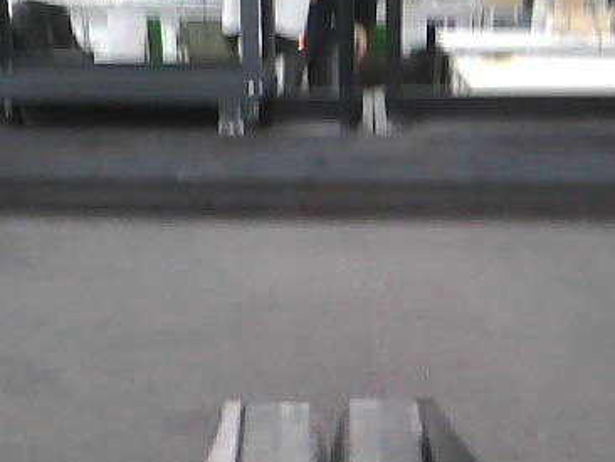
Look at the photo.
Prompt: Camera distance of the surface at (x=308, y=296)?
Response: 30.2 inches from the camera.

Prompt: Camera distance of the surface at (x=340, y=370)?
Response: 25.4 inches from the camera.

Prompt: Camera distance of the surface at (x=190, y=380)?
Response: 24.9 inches from the camera.

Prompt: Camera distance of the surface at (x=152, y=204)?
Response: 38.6 inches from the camera.

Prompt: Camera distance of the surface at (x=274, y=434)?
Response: 4.2 inches from the camera.

